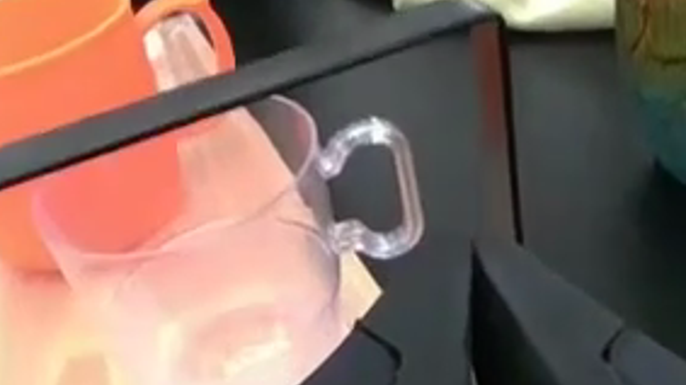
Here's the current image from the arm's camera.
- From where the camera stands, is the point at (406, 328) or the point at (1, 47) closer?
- The point at (406, 328)
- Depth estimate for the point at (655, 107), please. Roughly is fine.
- 33 cm
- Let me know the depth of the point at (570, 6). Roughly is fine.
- 49 cm
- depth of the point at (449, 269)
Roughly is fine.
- 9 cm
